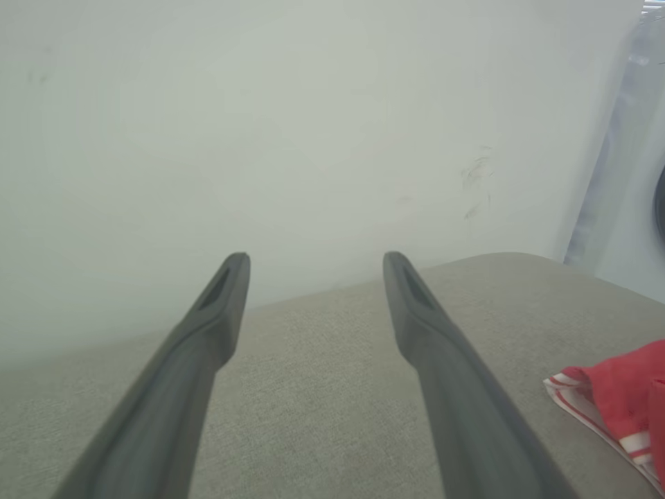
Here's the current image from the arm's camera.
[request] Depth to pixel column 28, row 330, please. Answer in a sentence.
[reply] Pixel column 28, row 330 appears at a camera distance of 0.418 m.
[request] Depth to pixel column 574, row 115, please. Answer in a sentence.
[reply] Pixel column 574, row 115 appears at a camera distance of 0.793 m.
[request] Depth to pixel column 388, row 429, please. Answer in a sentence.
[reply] Pixel column 388, row 429 appears at a camera distance of 0.246 m.
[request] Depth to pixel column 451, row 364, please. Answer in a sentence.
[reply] Pixel column 451, row 364 appears at a camera distance of 0.071 m.
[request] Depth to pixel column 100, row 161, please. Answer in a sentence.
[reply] Pixel column 100, row 161 appears at a camera distance of 0.397 m.
